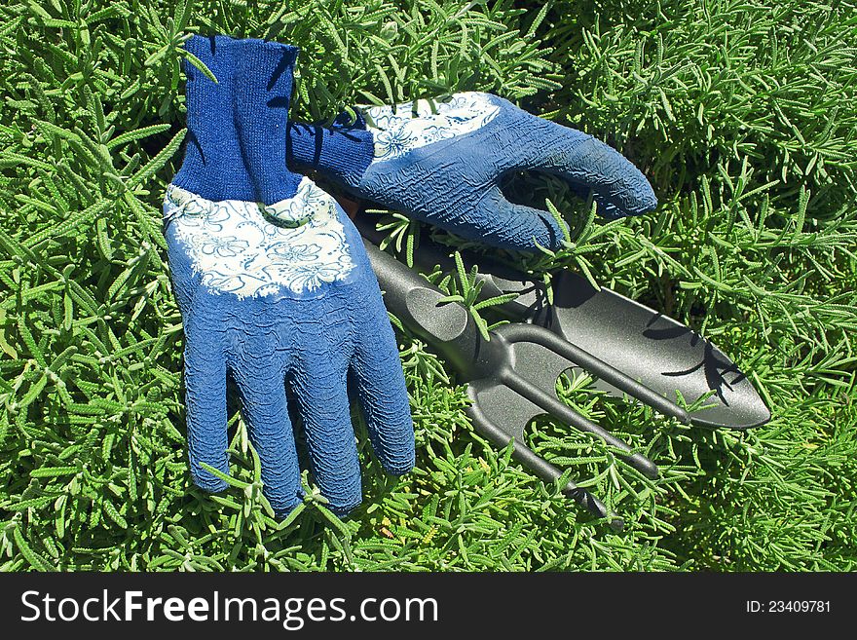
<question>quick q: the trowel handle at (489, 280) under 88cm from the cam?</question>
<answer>Yes</answer>
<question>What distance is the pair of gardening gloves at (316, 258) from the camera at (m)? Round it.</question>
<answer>Close to 0.42m.</answer>
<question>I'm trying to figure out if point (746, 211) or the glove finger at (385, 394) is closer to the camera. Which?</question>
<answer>the glove finger at (385, 394)</answer>
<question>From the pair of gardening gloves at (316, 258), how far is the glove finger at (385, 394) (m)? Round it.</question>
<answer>I'd say 0.07m.</answer>
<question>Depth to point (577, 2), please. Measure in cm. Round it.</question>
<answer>Looks like 49cm.</answer>
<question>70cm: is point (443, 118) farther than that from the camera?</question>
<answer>No</answer>
